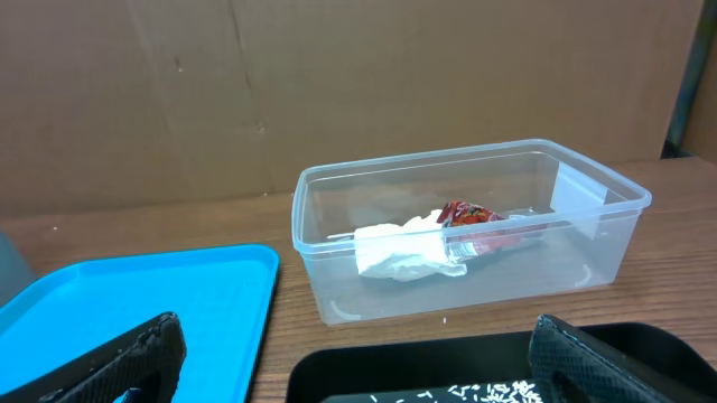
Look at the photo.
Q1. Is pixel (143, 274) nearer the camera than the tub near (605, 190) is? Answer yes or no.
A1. no

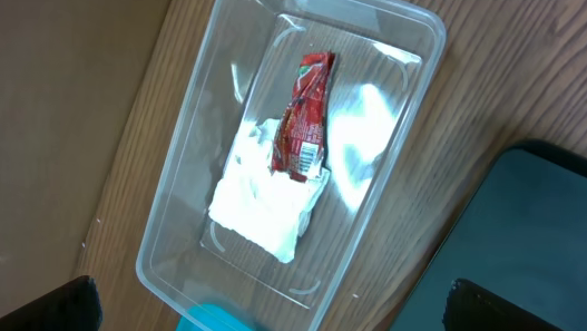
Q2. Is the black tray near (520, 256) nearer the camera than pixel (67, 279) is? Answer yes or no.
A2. yes

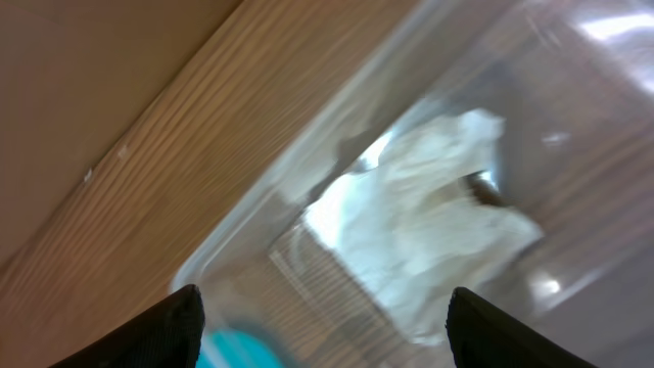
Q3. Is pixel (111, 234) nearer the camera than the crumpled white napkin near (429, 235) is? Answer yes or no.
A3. no

